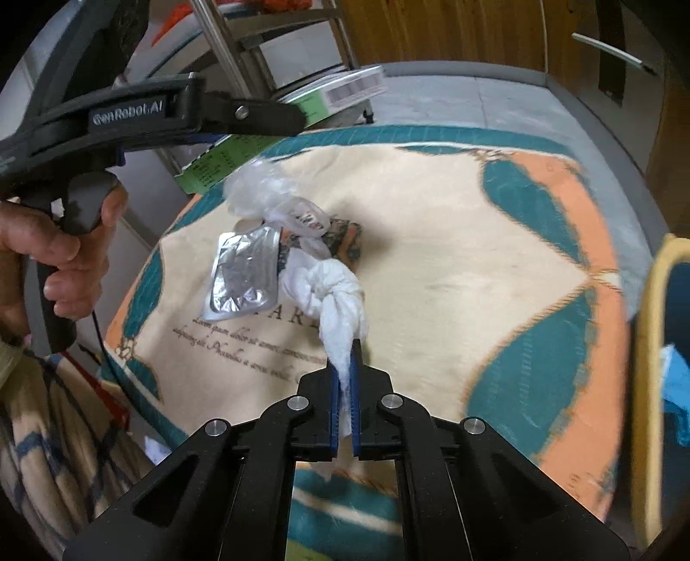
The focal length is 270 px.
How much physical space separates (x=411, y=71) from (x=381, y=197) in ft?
4.968

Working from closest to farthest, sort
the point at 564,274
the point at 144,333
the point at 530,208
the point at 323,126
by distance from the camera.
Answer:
the point at 564,274 < the point at 530,208 < the point at 144,333 < the point at 323,126

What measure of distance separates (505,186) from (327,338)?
0.199m

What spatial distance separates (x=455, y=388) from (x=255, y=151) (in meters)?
0.159

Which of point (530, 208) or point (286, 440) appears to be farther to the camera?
point (530, 208)

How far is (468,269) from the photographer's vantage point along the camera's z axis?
0.528 feet

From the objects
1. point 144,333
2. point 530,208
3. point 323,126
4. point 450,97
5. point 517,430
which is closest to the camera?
point 517,430

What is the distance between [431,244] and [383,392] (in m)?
0.124

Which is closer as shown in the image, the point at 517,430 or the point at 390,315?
the point at 517,430

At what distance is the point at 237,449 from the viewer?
6.1 cm

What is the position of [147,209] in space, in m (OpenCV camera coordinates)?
(-0.511, -0.194, 0.517)

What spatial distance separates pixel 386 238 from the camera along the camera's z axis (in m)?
0.195

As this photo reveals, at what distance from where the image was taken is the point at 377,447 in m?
0.065

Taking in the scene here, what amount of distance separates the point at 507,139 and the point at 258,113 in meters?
0.275

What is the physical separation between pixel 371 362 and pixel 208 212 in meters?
0.275

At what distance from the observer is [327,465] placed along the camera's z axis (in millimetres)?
115

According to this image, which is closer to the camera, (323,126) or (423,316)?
(423,316)

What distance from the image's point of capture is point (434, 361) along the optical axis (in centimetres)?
13.5

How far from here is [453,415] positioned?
0.115 m

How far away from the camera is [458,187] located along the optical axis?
8.14 inches

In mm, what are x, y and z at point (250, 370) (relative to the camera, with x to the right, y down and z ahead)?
(-63, 56, 160)

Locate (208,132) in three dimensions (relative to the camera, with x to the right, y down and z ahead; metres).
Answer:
(-0.054, -0.059, 0.080)

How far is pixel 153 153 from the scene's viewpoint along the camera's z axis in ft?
1.563
